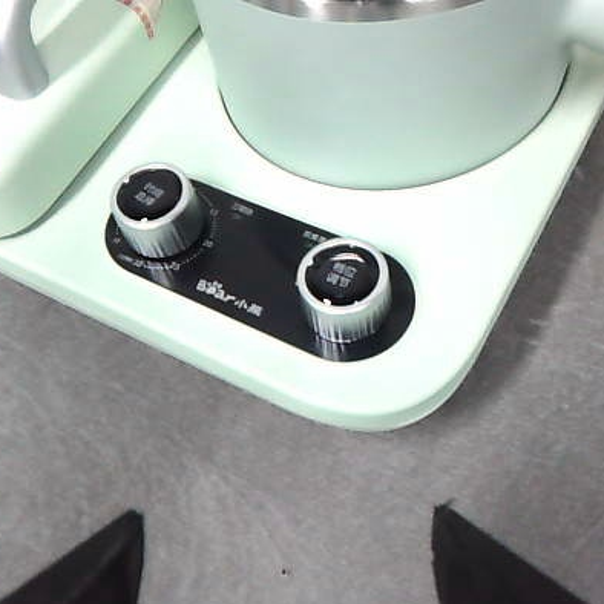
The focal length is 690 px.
Should the gripper be moved down or up in the picture so that it moves away from the pot at (357, 92)?
Answer:
Down.
On which side of the pot at (357, 92) do the gripper's jaws appear in the photo, left or right?
Answer:
Left.
